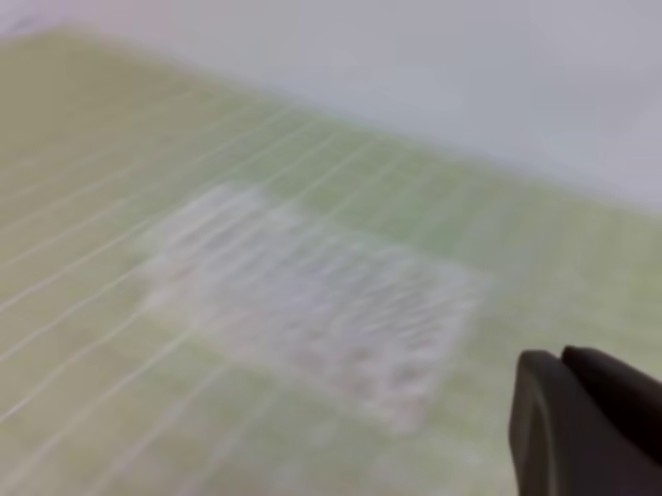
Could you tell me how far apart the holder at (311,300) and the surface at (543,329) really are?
7.4in
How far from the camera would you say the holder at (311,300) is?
20.4in
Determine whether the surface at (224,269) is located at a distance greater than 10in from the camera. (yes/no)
Yes
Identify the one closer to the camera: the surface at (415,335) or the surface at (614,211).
The surface at (415,335)
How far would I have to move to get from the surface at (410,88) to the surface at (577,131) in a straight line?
8.2in
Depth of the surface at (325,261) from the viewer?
22.1in
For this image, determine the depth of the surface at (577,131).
27.7in
